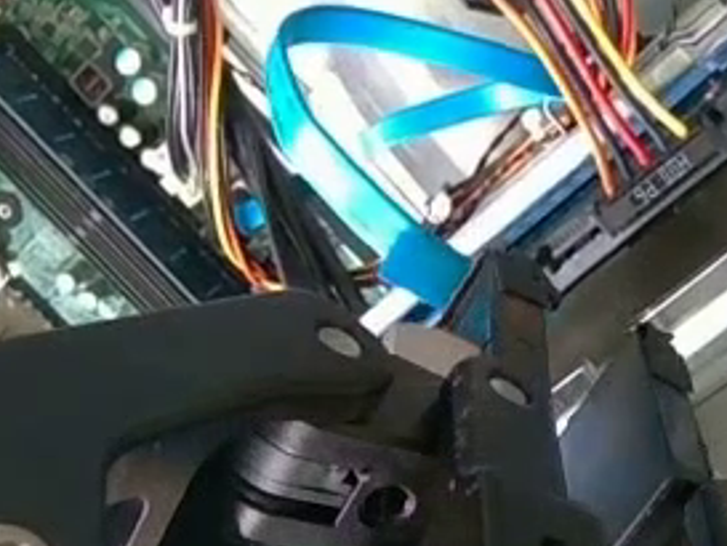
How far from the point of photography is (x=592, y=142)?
0.587 feet

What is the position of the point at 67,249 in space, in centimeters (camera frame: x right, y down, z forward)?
(-9.7, -0.7, 37.0)

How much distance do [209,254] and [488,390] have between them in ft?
0.784

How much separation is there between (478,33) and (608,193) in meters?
0.169

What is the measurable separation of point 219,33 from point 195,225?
80 millimetres

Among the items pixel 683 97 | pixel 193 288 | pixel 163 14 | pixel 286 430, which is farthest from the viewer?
pixel 193 288

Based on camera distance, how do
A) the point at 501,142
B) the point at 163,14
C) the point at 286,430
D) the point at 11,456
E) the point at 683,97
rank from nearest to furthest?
the point at 11,456 → the point at 286,430 → the point at 683,97 → the point at 163,14 → the point at 501,142

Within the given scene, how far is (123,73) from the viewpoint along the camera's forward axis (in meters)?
0.342

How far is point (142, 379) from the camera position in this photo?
3.67 inches

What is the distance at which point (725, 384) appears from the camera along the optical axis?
335mm

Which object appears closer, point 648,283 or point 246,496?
point 246,496

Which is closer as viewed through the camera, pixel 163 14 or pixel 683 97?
pixel 683 97

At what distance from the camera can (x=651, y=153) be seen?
175 mm

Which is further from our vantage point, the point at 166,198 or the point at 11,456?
the point at 166,198

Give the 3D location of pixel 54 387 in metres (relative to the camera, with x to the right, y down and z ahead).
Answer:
(-0.025, 0.009, 0.088)

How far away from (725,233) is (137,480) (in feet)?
0.407

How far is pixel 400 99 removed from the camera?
345 mm

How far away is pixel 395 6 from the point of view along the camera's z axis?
33.9 cm

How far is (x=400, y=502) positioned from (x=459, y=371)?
16 millimetres

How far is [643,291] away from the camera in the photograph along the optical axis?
0.188m

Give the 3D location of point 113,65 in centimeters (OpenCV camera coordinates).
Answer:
(-7.5, -6.2, 34.5)

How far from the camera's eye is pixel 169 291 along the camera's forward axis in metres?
0.335

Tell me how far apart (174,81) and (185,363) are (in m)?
0.200
